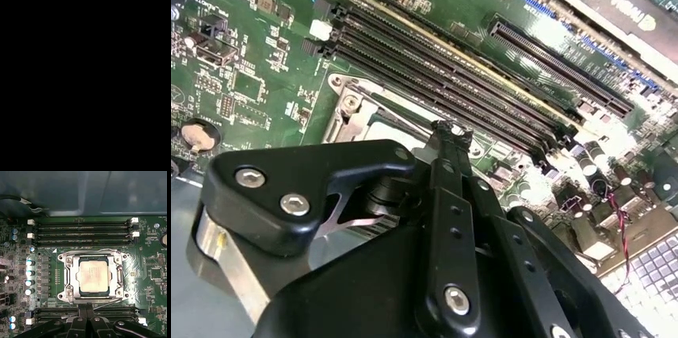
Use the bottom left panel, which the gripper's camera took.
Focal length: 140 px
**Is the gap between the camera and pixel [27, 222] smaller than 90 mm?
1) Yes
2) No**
2)

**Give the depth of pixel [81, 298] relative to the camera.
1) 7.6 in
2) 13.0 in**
1)

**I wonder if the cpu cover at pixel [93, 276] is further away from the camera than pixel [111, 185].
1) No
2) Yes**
2)

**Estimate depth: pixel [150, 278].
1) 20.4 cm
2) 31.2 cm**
1)

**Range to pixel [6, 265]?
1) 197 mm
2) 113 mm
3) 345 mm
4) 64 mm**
1)

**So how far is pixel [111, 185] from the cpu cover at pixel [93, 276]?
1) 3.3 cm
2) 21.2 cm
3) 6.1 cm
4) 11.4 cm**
4)

